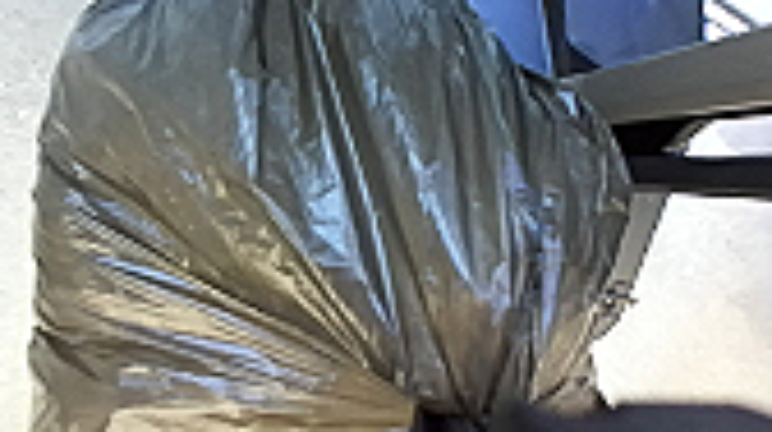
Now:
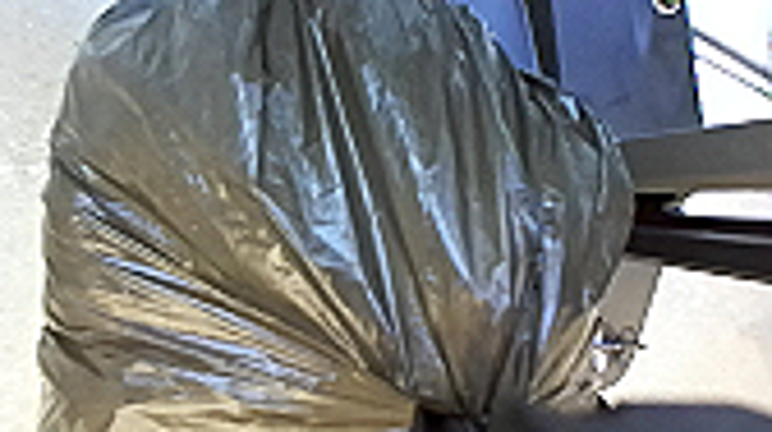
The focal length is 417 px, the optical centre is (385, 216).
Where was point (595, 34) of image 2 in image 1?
out of view
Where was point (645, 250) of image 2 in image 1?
[647, 177]
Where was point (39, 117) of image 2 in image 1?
[25, 57]
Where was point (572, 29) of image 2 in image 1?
out of view
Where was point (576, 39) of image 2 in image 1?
out of view
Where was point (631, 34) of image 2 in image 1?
out of view
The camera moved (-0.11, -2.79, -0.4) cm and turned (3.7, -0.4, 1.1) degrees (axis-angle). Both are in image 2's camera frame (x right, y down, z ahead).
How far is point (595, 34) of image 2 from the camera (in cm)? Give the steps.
Same point in image 1: out of view, so can't triangulate
Depth by eye ≈ 53.3 cm
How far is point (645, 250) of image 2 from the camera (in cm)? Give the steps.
Same point in image 1: (647, 177)
Lens distortion: small
Without the rotation = (647, 177) rotated by (-3.7, 0.4, -1.1) degrees = (649, 199)
Disparity in y = 199 - 250 = -51 px
Pixels from centre = 199 - 216 = -17 px
Depth = (focal length · move down - pixels from centre · move ahead) / disparity = (417 · (-2.79) - (-17) · (-0.4)) / (-51) = (-1163.43 - 6.8) / (-51) = -1170.23 / (-51) = 22.9 cm
